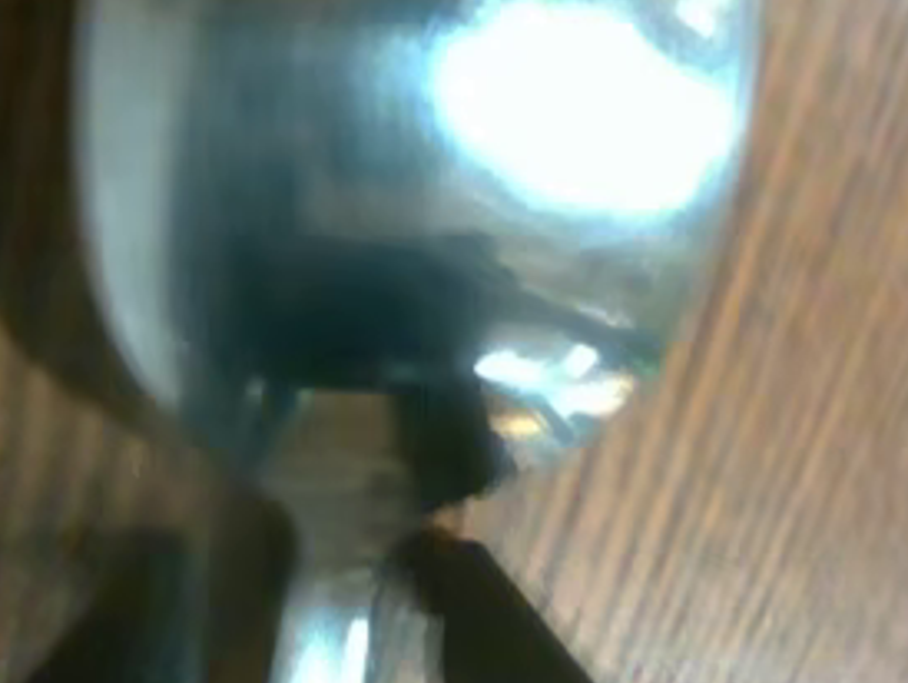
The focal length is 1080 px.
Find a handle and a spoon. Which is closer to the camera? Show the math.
Handle: at (326, 628), depth ≈ 9.5 cm
Spoon: at (422, 14), depth ≈ 6.7 cm
Compare the depths: 6.7 < 9.5
Closer: spoon
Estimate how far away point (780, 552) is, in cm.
9.9
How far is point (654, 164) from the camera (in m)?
0.07
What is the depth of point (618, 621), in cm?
10.1
